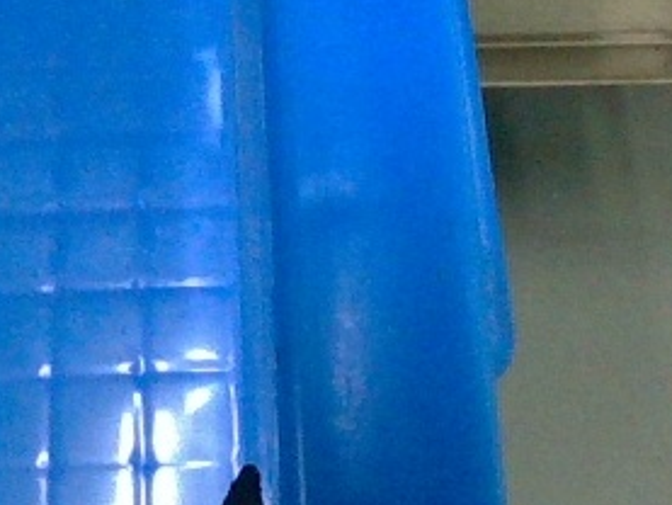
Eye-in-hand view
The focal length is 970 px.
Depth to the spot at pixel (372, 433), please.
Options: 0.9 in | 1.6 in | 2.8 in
2.8 in

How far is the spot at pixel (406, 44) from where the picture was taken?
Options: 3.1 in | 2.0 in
3.1 in

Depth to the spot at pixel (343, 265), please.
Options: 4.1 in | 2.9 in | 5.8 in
2.9 in

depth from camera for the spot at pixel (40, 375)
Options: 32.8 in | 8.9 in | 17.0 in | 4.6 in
8.9 in

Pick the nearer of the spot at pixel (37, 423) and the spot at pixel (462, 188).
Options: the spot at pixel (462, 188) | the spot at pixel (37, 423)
the spot at pixel (462, 188)

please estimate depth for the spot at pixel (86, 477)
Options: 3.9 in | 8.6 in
8.6 in

